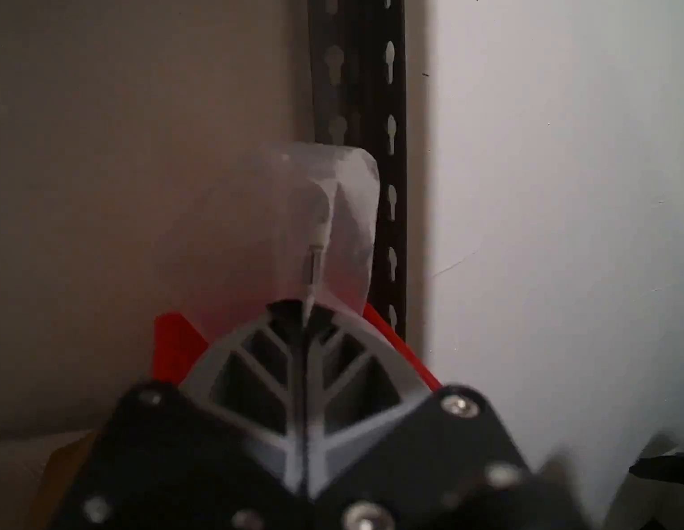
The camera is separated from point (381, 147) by 23.5 cm.
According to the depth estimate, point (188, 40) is 20.1 cm from the camera.
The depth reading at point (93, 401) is 25.3 cm.
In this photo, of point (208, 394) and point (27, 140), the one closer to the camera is point (208, 394).
